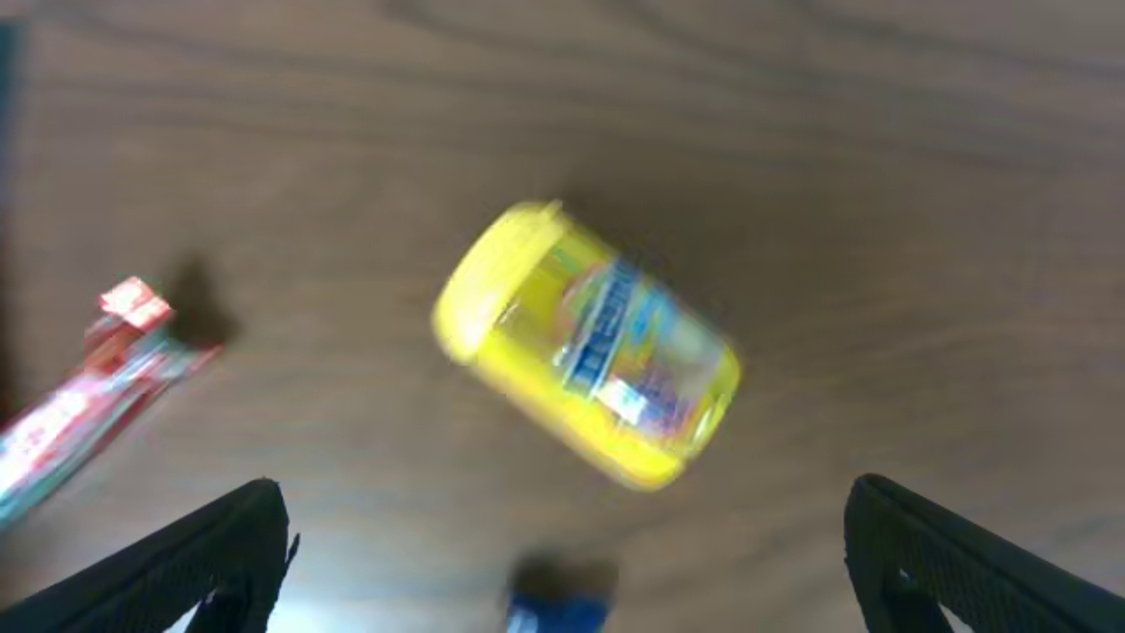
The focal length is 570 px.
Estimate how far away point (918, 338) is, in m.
0.239
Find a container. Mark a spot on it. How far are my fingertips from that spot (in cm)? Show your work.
Where the fingertips would meet: pixel (556, 523), depth ≈ 9.5 cm
Container: pixel (572, 333), depth ≈ 17.2 cm
Ahead = object depth − fingertip depth = 17.2 − 9.5 = 7.7 cm
Right of the fingertips ≈ 0.5 cm
Down from the fingertips ≈ -2.9 cm
Total distance = √(ahead² + right² + down²) = √(7.7² + 0.5² + (-2.9)²) = 8.2 cm
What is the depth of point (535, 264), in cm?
17.6
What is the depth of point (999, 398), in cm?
23.7
